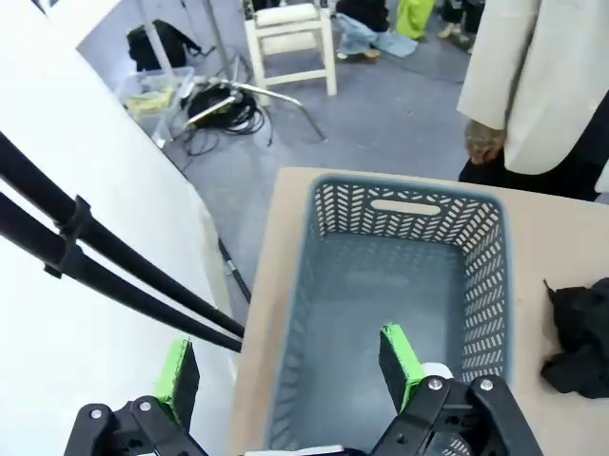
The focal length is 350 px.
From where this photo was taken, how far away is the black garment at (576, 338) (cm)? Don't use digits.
thirty-four centimetres
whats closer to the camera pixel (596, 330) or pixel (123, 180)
pixel (596, 330)
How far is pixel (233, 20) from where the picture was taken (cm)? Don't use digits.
two hundred twenty-nine centimetres
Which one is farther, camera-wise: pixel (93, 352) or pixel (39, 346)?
pixel (93, 352)
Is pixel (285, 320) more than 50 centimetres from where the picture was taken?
no
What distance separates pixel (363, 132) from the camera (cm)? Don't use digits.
one hundred sixty-seven centimetres
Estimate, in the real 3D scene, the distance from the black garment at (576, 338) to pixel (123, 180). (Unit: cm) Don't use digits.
one hundred fifteen centimetres
